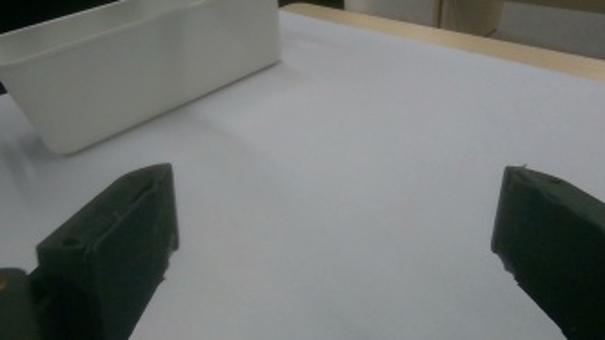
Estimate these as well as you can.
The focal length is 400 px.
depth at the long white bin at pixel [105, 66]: 33.6 cm.
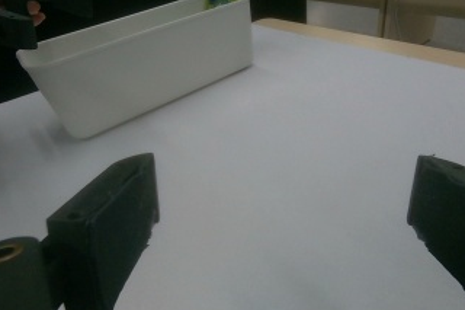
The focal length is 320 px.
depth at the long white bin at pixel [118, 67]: 34.3 cm.
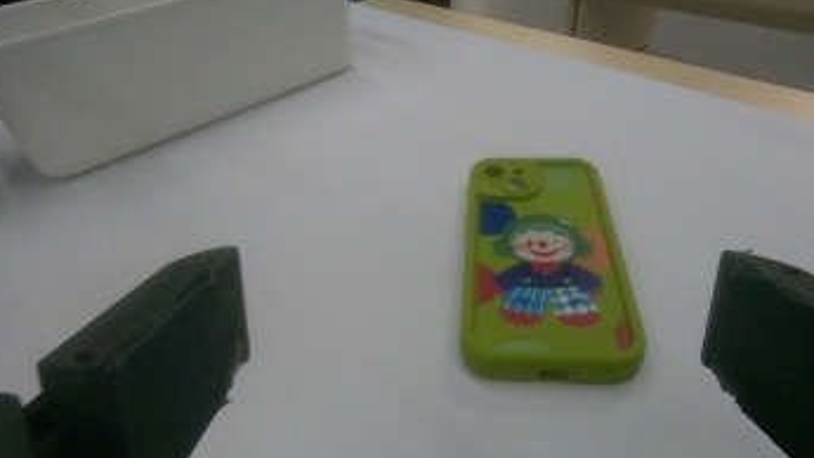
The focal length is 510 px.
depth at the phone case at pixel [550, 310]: 22.3 cm.
